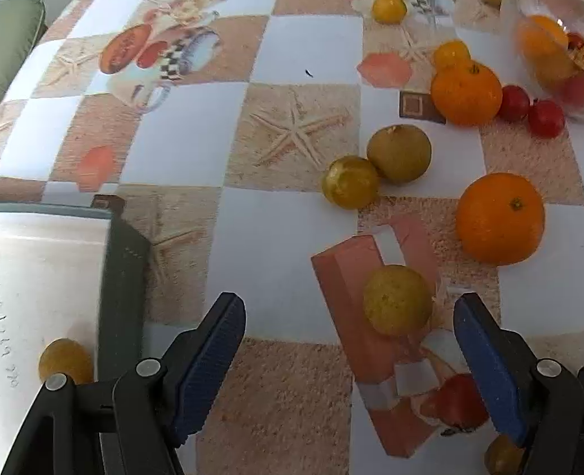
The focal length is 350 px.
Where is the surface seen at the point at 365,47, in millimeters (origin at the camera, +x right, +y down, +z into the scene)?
(41, -114, 183)

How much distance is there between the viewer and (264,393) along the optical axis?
13.0 centimetres

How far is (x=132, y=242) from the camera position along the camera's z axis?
0.454ft

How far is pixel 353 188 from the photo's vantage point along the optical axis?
137 millimetres

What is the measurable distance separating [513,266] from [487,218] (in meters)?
0.038

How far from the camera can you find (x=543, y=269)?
0.130m

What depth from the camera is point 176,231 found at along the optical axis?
15.7 cm

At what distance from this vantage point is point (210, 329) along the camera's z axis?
3.72 inches

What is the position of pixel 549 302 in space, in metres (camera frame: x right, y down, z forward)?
(0.115, 0.033, 0.125)

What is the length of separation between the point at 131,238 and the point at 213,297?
1.69 inches

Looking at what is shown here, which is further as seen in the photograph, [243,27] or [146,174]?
[243,27]

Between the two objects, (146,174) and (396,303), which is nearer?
(396,303)

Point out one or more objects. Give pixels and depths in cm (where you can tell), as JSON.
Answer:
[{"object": "yellow fruit", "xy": [64, 362]}, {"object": "white tray", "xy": [8, 272]}, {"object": "yellow-green fruit", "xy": [397, 300], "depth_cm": 11.7}]

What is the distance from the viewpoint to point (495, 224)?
0.114 m

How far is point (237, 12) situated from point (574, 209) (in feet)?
0.816

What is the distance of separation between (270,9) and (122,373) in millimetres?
233

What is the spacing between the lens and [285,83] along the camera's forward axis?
0.179 metres
